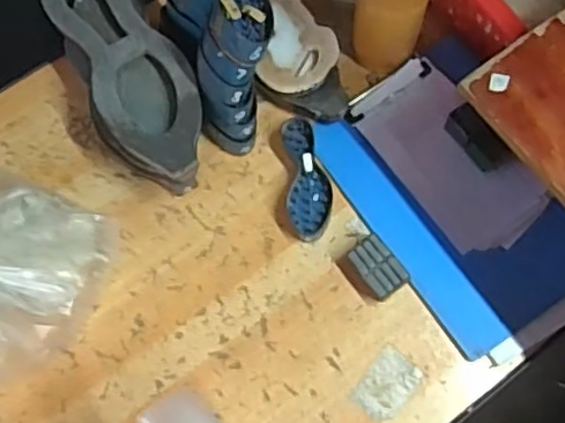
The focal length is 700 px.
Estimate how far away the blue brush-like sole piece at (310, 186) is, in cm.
78.6
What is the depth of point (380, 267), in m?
0.732
